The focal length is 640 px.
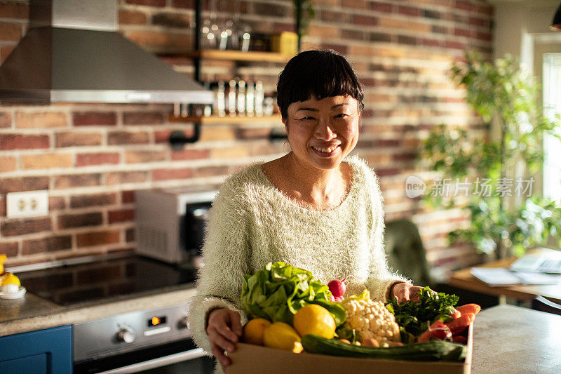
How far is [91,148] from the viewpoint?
9.21 feet

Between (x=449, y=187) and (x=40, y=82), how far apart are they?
307cm

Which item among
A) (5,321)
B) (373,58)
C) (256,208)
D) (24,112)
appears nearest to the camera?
(256,208)

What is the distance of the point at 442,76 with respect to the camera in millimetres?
4512

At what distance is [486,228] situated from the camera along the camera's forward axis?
421cm

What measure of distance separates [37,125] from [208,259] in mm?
1470

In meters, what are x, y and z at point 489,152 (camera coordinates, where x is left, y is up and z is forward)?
(-1.39, 0.23, 4.28)

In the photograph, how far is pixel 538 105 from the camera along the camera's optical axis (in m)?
4.71

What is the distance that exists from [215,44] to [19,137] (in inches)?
38.5

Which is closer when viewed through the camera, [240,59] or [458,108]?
[240,59]

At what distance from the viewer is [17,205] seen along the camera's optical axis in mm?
2607

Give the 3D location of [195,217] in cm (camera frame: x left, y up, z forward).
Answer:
(36, -13, 274)

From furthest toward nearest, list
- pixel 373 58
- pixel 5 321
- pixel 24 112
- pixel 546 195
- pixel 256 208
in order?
pixel 546 195
pixel 373 58
pixel 24 112
pixel 5 321
pixel 256 208

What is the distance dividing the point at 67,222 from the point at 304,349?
1924 mm

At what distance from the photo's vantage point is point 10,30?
8.33 ft

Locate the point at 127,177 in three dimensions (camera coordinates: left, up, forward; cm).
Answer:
(70, 4, 294)

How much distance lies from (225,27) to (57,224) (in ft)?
3.90

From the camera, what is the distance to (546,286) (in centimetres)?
290

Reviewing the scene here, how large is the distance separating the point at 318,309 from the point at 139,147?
6.51 ft

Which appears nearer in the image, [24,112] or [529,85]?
[24,112]

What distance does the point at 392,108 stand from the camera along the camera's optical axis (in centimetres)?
416

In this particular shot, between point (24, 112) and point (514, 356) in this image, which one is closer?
point (514, 356)

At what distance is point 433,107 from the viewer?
176 inches
